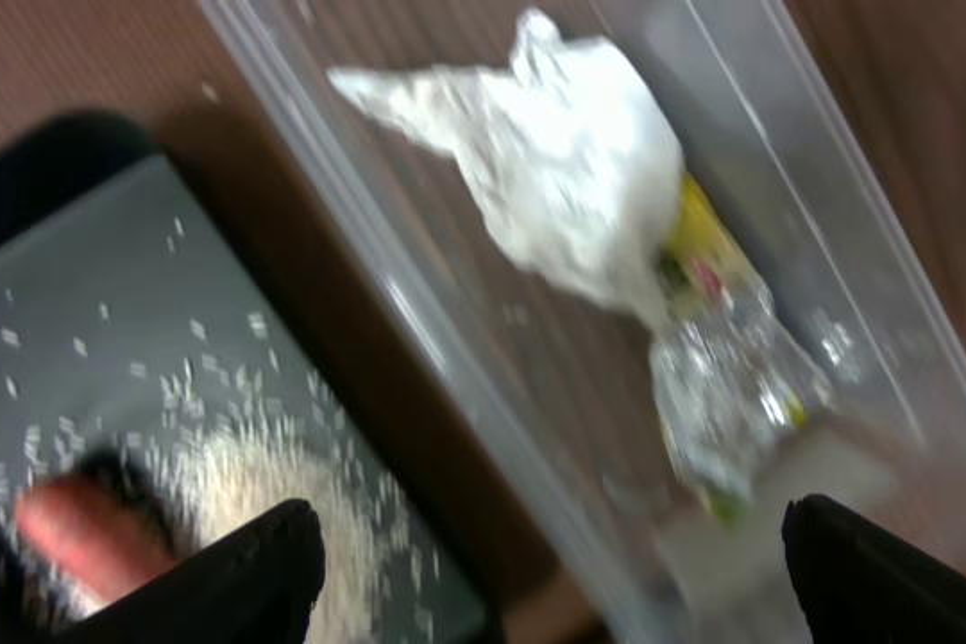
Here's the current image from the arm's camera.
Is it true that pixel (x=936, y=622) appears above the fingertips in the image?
No.
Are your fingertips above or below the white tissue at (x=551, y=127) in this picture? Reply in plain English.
The fingertips appear below the white tissue at (x=551, y=127) in the picture.
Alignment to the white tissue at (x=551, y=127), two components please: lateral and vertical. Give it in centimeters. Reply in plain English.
The horizontal and vertical correction to target the white tissue at (x=551, y=127) is 0.1 cm right and 4.0 cm up.
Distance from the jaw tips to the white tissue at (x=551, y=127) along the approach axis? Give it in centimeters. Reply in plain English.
Moving straight along its axis, the tool tip reaches the level of the white tissue at (x=551, y=127) after 17.1 cm.
